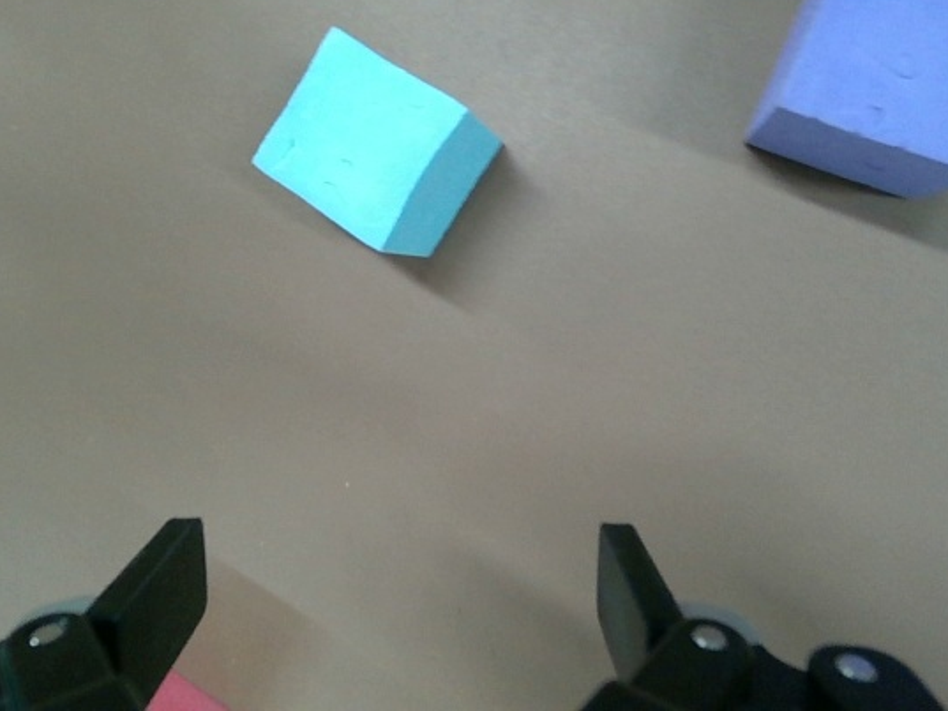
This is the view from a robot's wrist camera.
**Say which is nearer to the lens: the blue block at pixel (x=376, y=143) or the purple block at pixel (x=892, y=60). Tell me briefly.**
the purple block

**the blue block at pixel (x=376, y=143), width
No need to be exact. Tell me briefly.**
Something like 8 centimeters.

